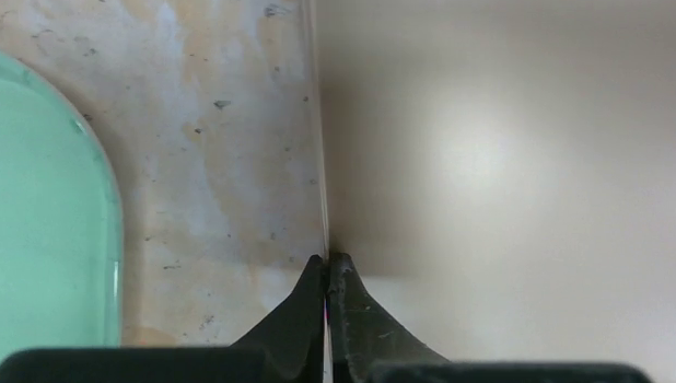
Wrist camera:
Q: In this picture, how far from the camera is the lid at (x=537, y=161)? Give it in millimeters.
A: 140 mm
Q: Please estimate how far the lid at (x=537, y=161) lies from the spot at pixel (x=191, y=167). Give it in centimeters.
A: 10.3 cm
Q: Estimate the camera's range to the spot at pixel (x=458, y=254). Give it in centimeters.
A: 15.0 cm
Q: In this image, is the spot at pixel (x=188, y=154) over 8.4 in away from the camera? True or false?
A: false
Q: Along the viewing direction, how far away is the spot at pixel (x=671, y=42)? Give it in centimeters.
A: 12.9 cm
